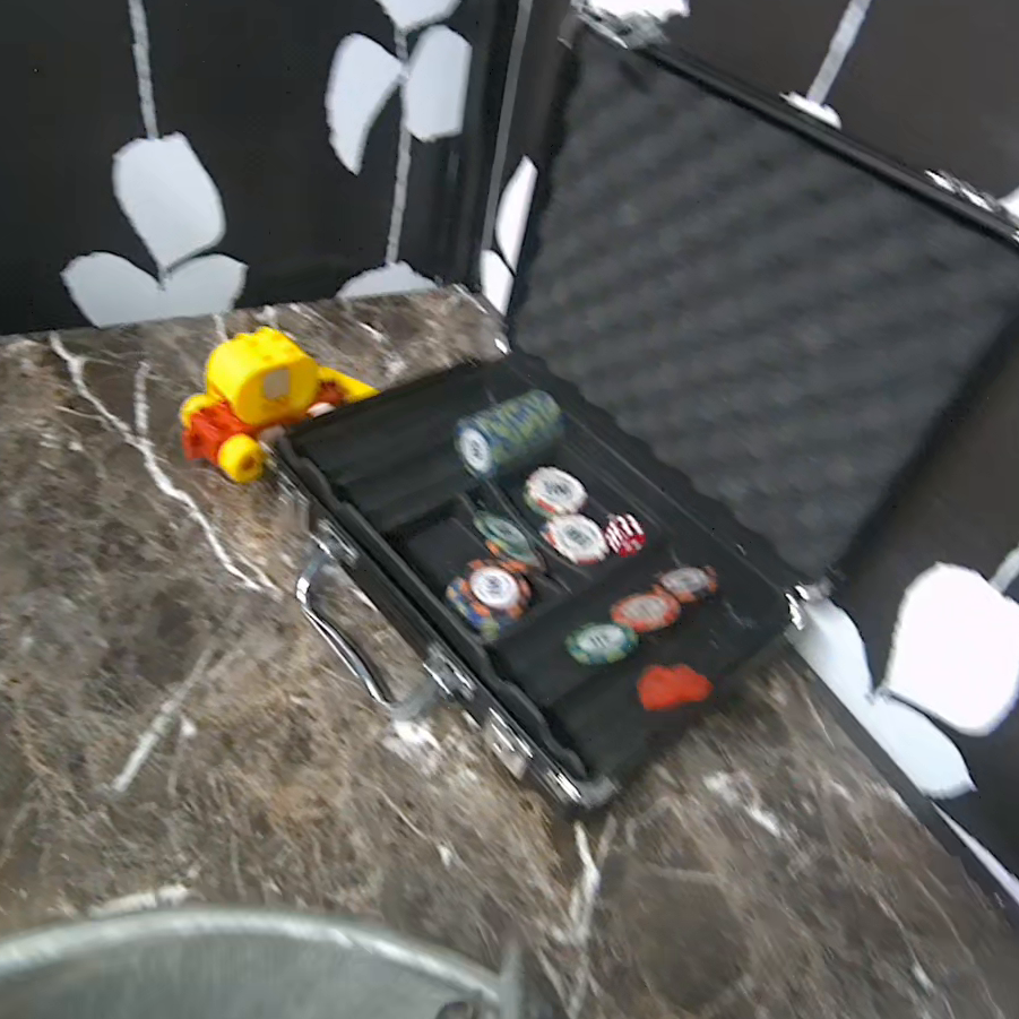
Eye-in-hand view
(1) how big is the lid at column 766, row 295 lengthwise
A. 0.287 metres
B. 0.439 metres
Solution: A
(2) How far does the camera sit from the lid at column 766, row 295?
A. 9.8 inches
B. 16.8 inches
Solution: B
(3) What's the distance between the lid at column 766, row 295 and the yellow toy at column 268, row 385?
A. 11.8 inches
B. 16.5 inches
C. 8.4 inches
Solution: A
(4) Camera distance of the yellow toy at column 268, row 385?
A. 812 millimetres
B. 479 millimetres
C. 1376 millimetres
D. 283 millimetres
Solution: B
